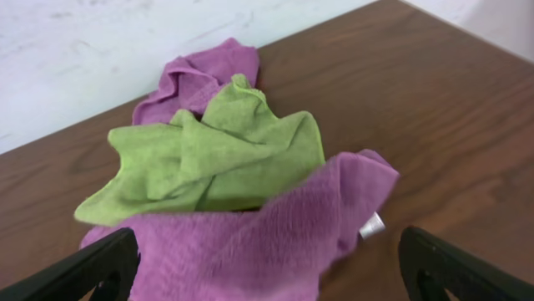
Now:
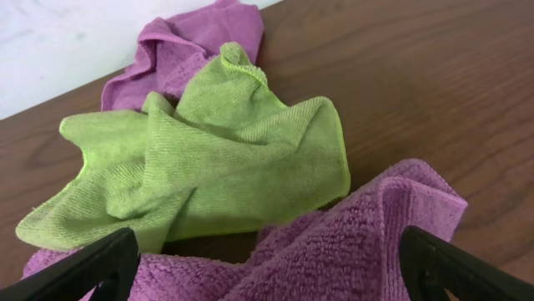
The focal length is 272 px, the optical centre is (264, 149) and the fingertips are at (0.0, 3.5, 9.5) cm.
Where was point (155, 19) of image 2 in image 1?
[178, 57]
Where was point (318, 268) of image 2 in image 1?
[295, 213]
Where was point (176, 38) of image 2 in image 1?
[195, 70]
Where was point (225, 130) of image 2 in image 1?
[237, 134]
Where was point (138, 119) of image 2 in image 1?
[169, 129]
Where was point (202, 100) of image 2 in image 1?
[221, 113]
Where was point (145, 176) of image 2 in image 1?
[182, 164]
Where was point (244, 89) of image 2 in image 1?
[250, 105]
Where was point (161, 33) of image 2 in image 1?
[184, 67]
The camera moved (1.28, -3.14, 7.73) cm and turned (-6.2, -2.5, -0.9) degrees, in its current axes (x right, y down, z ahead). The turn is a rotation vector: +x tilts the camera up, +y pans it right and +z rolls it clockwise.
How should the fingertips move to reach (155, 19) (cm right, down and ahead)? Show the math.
In image 1: (178, 57)
Lens distortion: small
Corrected for the turn = (178, 57) rotated by (6.2, 2.5, 0.9) degrees = (189, 23)
Shift in x = 189 − 155 = 34 px
Pixels from centre = 189 − 264 = -75 px
Depth = (focal length × move right − pixels from centre × move ahead) ÷ shift = (272 × 1.28 − (-75) × 7.73) ÷ 34 = (348.16 − (-579.75)) ÷ 34 = 927.91 ÷ 34 = 27.3 cm
Right of the camera ≈ -11.1 cm
Down from the camera ≈ -13.1 cm
From the fingertips = (right, down, depth) − fingertips = (-11.1, -13.1, 27.3) − (0.0, 3.5, 9.5) = (-11.1, -16.6, 17.8) cm
Between the fingers? no
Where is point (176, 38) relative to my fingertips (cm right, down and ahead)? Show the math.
In image 1: (195, 70)
Lens distortion: small
Corrected for the turn = (195, 70) rotated by (6.2, 2.5, 0.9) degrees = (207, 37)
Shift in x = 207 − 176 = 31 px
Pixels from centre = 207 − 264 = -57 px
Depth = (focal length × move right − pixels from centre × move ahead) ÷ shift = (272 × 1.28 − (-57) × 7.73) ÷ 31 = (348.16 − (-440.61)) ÷ 31 = 788.77 ÷ 31 = 25.4 cm
Right of the camera = (x − centre x) × depth ÷ focal length = (176 − 264) × 25.4 ÷ 272 = -8.2 cm
Down from the camera = (y − centre y) × depth ÷ focal length = (38 − 149) × 25.4 ÷ 272 = -10.4 cm
From the fingertips = (right, down, depth) − fingertips = (-8.2, -10.4, 25.4) − (0.0, 3.5, 9.5) = (-8.2, -13.9, 15.9) cm
Between the fingers? no
